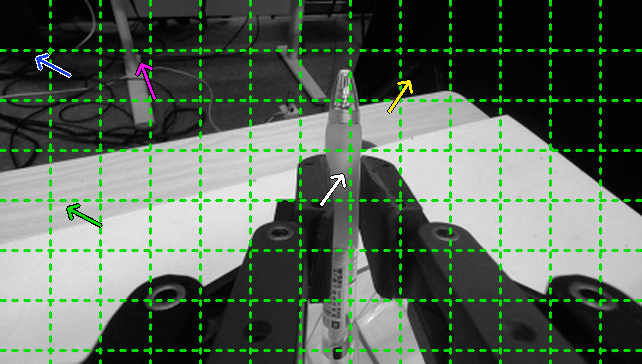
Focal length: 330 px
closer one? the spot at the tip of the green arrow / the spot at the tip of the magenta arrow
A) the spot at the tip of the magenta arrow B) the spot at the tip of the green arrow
B
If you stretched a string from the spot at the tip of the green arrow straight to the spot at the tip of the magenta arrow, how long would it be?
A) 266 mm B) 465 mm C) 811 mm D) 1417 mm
D
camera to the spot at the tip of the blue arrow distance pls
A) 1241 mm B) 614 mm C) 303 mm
A
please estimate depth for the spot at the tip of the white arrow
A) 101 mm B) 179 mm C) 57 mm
A
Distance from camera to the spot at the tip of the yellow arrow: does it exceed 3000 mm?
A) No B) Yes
A
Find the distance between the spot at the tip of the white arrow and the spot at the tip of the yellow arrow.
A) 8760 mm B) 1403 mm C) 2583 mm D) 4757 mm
B
